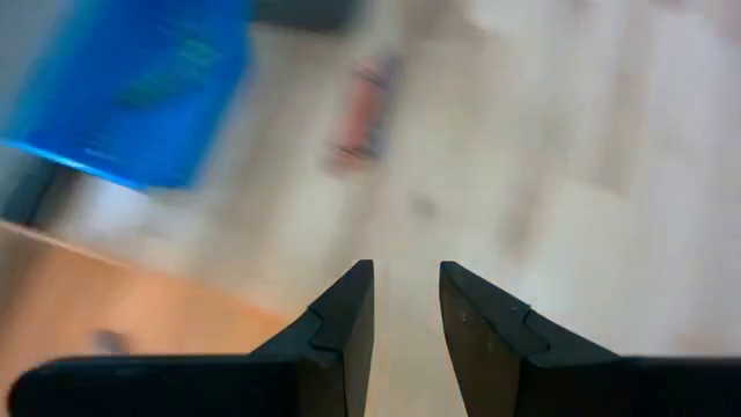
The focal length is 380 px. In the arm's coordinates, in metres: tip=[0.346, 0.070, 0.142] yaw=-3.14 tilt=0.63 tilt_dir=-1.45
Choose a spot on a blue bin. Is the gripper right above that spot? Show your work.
Blue bin: pixel (124, 131)
Spot straight below the gripper: (410, 300)
Error right in the picture ≈ -0.226 m
Error up in the picture ≈ 0.134 m
Picture right, in the arm's axes = (cos(yaw), sin(yaw)) = (cos(-3.14), sin(-3.14)) = (-1.000, -0.002)
Picture up, in the arm's axes = (-sin(yaw), cos(yaw)) = (0.002, -1.000)
Move = error right · picture right + error up · picture up = -0.226 · (-1.000, -0.002) + 0.134 · (0.002, -1.000) = (0.226, -0.134) m
Goal = tip + move = (0.346, 0.070) + (0.226, -0.134) = (0.572, -0.064) m
Length of the move = √(0.226² + (-0.134)²) = 0.263 m
Lined up (within 0.02 m)? 0.263 ≥ 0.02, so no
